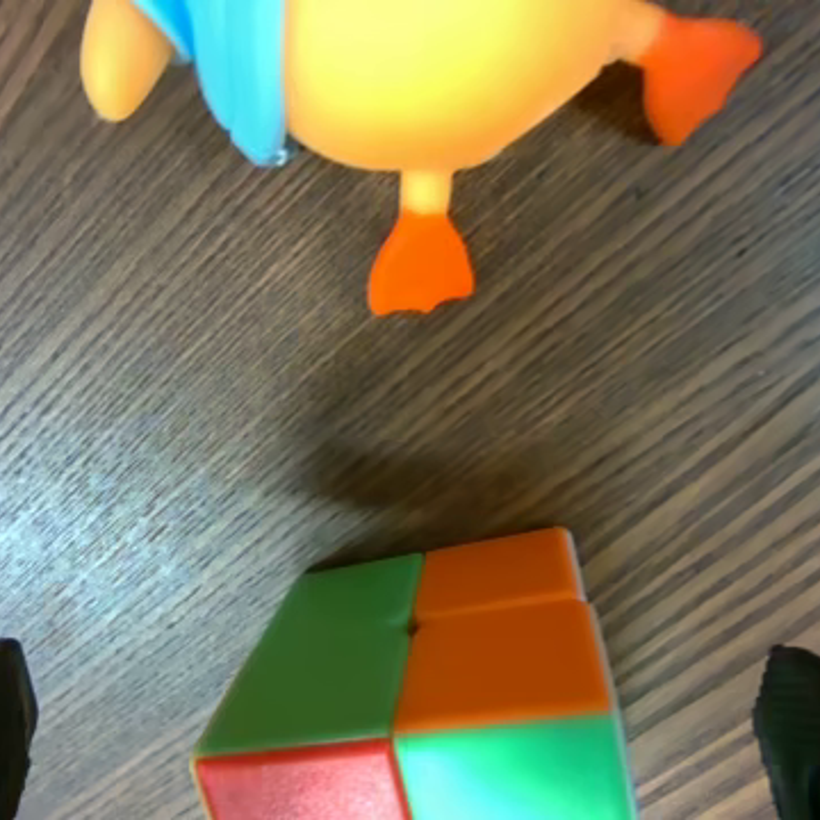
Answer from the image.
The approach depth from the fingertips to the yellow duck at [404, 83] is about 1.3 cm.
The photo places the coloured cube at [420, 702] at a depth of 8.8 cm.
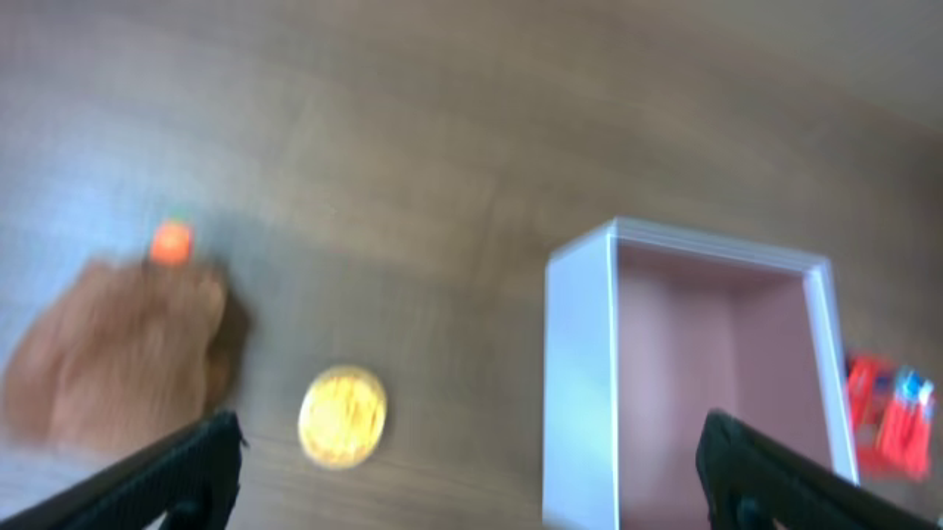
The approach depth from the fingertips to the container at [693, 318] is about 29.1 cm.
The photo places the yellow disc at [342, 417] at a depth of 29.2 cm.
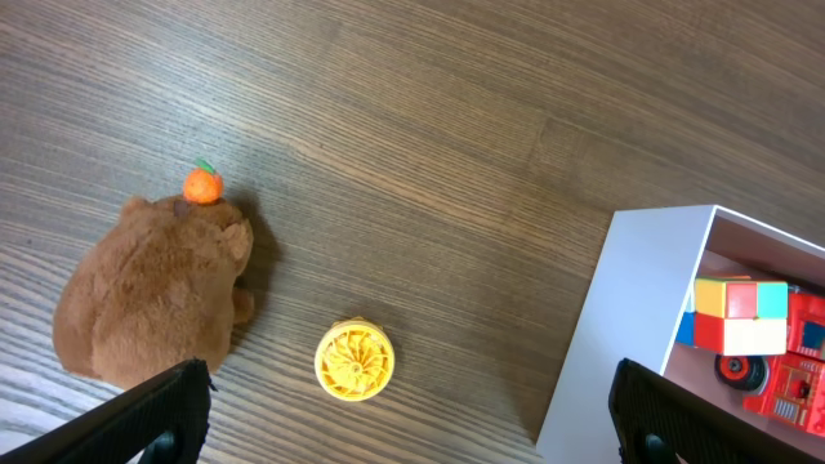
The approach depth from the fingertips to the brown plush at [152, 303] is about 9.2 cm.
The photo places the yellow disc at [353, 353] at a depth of 26.8 cm.
